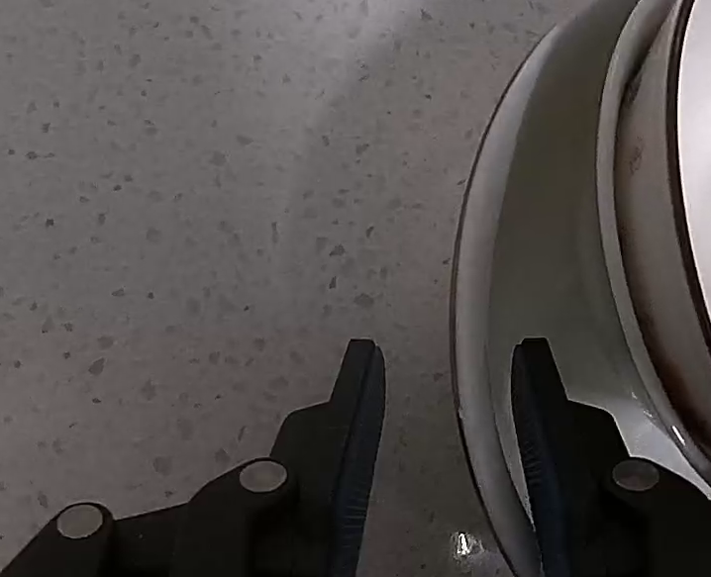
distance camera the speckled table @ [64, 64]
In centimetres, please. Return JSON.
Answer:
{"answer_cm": 16.3}
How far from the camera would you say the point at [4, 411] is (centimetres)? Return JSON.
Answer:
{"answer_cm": 15.0}
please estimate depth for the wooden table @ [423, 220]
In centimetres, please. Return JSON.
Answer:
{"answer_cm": null}
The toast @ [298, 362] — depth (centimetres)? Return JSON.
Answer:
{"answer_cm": null}
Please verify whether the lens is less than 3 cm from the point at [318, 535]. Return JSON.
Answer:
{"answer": false}
